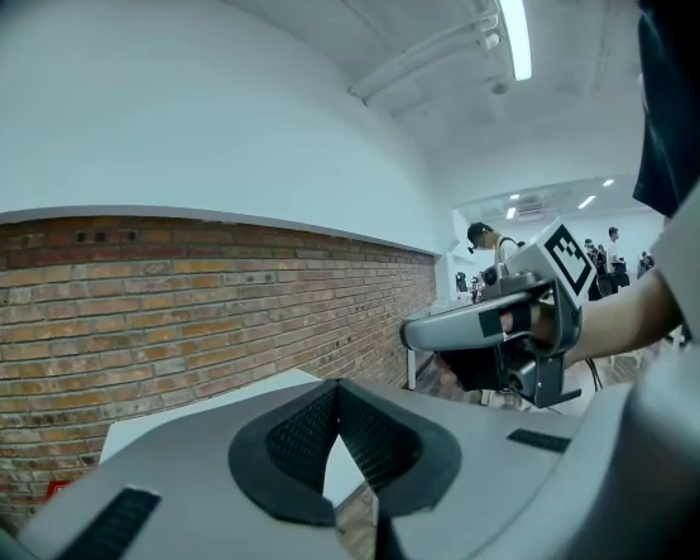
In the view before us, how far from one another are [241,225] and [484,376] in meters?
0.883

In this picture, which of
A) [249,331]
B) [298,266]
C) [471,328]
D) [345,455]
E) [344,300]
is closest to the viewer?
[471,328]

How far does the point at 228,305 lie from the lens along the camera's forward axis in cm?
65.5

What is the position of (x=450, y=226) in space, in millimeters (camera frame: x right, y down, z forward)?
(1444, -763, 2564)

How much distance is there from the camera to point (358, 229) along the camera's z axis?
1107 mm

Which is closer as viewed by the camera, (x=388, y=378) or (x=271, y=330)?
(x=271, y=330)

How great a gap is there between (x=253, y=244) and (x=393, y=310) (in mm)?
1243

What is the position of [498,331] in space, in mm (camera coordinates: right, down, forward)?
(104, 35, 114)

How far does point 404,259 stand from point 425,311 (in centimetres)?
68.5

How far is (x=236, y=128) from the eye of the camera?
573 millimetres

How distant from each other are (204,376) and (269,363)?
281 millimetres

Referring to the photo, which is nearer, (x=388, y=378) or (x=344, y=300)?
(x=344, y=300)

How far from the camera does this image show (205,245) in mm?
606

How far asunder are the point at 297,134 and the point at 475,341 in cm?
110.0

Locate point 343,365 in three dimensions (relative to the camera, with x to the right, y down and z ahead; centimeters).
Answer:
(-3.7, 52.3, 109.7)

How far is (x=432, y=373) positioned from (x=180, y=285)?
2355 millimetres

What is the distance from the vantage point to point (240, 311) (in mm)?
692

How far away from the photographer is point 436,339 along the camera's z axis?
0.412 ft

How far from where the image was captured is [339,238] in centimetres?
118.1

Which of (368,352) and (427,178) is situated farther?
(427,178)

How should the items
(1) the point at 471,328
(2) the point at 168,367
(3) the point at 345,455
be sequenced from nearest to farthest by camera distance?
(1) the point at 471,328 < (3) the point at 345,455 < (2) the point at 168,367

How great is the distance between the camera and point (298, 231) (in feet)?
3.123

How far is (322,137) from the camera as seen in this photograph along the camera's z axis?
0.954m
